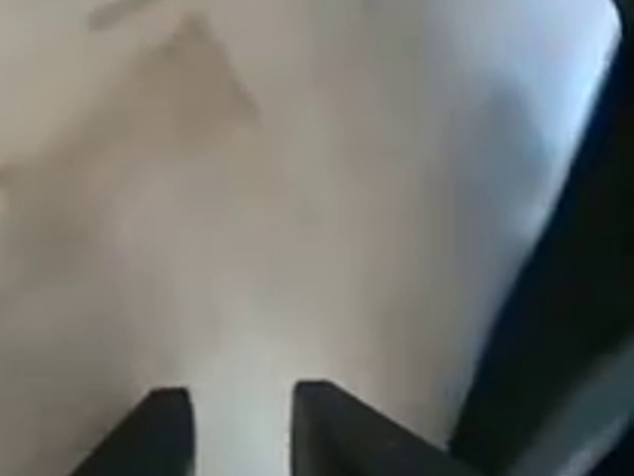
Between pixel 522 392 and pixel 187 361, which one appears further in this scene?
pixel 522 392

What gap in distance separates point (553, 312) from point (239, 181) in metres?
0.050

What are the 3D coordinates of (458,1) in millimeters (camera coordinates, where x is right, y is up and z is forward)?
(21, 36, 155)

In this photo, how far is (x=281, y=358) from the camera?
0.130 metres

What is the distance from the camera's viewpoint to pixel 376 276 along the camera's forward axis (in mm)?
143

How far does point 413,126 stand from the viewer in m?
0.148

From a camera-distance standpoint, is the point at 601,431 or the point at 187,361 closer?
the point at 187,361

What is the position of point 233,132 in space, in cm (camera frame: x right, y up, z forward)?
(-1.1, 1.3, 12.3)

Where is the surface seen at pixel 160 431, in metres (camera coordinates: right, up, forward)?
(-0.014, -0.017, 0.087)

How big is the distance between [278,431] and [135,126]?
4.5 cm

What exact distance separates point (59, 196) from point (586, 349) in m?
0.076

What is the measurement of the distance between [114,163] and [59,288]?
0.052ft

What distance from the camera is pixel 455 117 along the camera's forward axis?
0.508 feet

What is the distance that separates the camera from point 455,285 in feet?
0.511

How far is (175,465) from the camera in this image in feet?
0.264

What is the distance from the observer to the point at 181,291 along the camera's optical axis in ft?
0.383

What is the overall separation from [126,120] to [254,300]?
0.029 m

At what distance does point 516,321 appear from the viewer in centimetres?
14.8

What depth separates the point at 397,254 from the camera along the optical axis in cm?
14.6

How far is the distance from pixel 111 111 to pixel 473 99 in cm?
6.7
